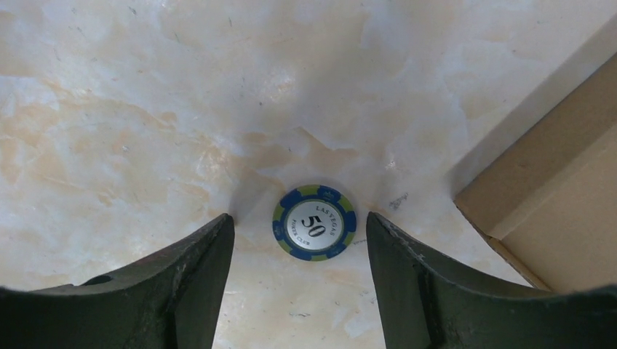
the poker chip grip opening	1.6in
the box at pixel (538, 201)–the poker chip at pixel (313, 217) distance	3.5in
